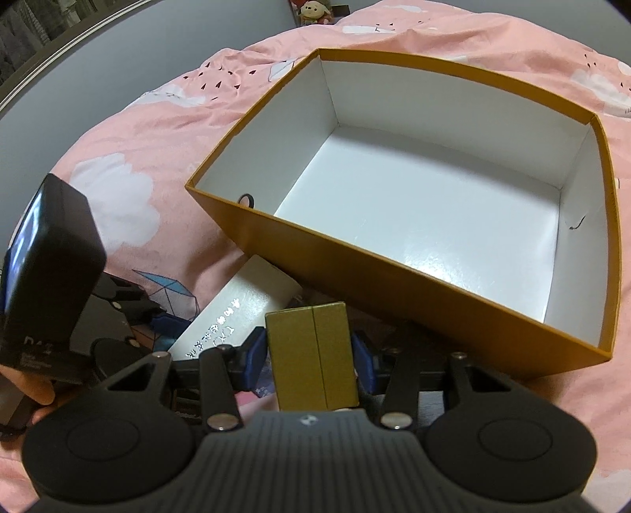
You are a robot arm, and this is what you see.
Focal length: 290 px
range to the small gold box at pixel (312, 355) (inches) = 5.4
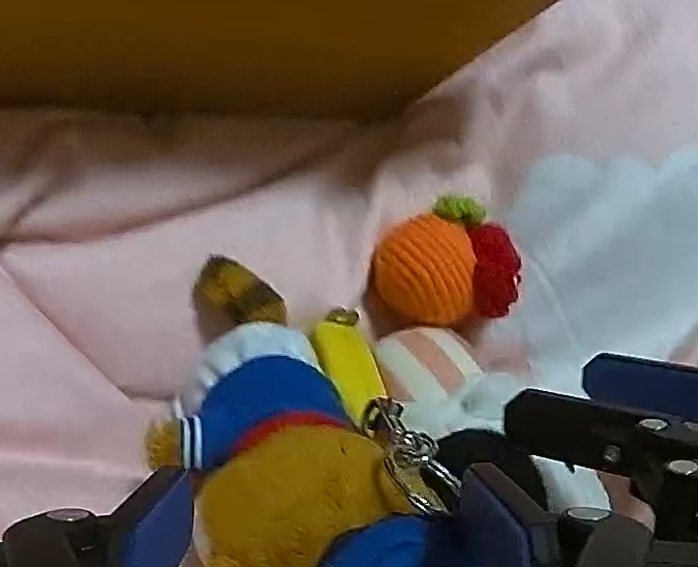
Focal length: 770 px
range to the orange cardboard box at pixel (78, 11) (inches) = 8.1
